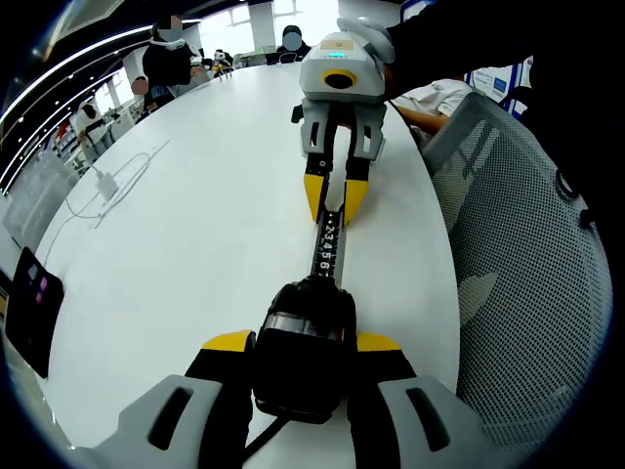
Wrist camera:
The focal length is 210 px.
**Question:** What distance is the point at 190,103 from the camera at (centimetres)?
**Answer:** 67.8

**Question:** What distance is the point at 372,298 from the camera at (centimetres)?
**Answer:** 17.5

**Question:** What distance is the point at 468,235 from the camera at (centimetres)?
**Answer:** 20.5

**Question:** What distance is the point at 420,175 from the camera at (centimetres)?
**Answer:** 27.4

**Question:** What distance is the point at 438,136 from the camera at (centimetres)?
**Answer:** 25.7

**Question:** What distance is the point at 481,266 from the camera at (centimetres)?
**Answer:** 17.4

